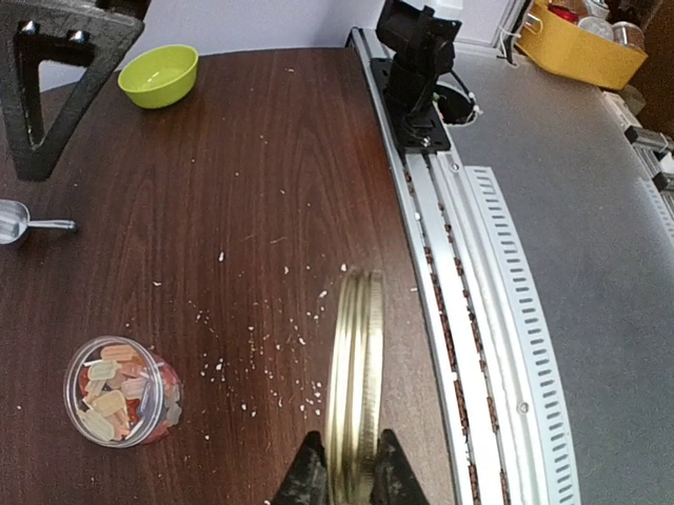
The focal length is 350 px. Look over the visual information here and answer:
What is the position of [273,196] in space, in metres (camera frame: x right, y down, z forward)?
(-0.076, -0.070, 0.360)

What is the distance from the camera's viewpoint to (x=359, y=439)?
0.248ft

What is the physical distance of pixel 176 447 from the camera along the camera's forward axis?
0.805ft

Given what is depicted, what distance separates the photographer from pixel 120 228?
1.067 feet

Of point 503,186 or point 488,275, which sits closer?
point 488,275

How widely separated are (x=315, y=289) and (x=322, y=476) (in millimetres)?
246

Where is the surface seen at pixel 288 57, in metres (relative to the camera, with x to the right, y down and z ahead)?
(-0.089, -0.316, 0.476)

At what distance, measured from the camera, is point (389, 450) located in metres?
0.08

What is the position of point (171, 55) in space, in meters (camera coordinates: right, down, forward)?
(-0.250, -0.297, 0.404)

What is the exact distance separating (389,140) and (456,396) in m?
0.30

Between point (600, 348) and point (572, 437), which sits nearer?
point (572, 437)

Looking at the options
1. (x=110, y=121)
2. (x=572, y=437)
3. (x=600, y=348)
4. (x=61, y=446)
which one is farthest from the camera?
(x=110, y=121)

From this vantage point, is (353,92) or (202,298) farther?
(353,92)

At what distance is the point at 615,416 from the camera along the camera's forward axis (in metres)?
0.28

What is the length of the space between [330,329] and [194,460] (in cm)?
16.4

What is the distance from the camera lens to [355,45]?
51.4 centimetres

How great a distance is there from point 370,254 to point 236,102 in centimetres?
27.5

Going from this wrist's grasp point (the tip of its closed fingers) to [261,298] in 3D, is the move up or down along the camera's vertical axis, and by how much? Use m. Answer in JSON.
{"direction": "up", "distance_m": 0.022}

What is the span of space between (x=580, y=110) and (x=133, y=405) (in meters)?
0.76

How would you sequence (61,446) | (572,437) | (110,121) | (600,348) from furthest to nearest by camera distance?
(110,121) > (600,348) > (572,437) > (61,446)

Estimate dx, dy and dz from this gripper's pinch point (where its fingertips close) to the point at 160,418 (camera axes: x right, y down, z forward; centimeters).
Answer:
(-13.8, 6.1, 12.7)

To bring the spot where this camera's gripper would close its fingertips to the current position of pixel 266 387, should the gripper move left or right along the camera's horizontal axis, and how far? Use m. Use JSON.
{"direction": "left", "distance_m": 0.067}

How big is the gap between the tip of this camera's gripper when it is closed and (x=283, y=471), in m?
0.20

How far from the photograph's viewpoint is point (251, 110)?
415mm

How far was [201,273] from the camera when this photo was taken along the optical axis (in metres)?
0.32

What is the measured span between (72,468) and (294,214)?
1.101 ft

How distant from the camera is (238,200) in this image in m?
0.35
